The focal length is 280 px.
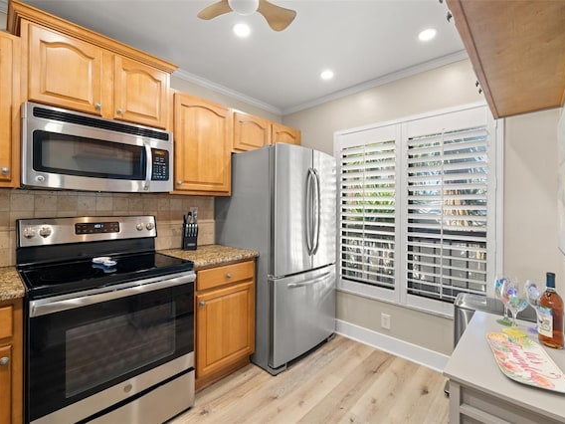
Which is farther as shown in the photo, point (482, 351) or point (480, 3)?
point (482, 351)

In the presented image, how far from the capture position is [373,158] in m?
2.77

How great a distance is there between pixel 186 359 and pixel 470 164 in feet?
8.22

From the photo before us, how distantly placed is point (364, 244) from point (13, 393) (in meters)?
2.61

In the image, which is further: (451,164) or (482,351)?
(451,164)

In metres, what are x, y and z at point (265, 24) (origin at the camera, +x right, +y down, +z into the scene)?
(-0.12, -1.30, 1.98)

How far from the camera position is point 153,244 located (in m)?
2.41

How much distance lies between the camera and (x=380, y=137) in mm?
2729

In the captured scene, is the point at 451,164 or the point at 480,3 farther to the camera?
the point at 451,164

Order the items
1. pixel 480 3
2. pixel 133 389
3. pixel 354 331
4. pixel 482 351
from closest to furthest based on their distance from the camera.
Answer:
pixel 480 3 → pixel 482 351 → pixel 133 389 → pixel 354 331

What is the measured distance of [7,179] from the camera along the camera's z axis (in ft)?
5.13

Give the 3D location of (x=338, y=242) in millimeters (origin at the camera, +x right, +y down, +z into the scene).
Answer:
(602, 324, 3039)

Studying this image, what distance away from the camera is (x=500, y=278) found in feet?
5.25

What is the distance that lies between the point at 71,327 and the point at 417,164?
266 cm

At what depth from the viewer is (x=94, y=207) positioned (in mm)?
2139

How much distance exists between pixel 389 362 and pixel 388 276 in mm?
746

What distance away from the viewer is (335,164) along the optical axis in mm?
2980

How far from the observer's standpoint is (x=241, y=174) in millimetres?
2599

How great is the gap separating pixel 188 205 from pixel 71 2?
1.60 m

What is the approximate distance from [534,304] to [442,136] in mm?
1420

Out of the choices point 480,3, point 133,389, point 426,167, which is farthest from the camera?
point 426,167

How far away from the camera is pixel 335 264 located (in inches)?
119

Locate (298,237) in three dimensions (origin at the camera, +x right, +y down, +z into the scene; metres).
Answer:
(0.15, 0.22, 2.49)
